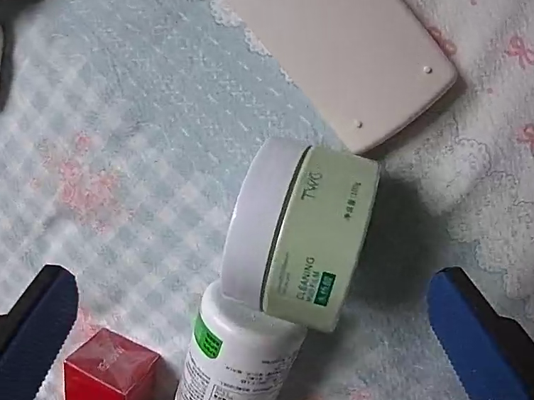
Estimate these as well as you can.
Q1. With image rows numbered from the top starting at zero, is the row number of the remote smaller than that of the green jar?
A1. yes

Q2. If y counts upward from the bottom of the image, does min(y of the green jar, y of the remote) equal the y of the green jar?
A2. yes

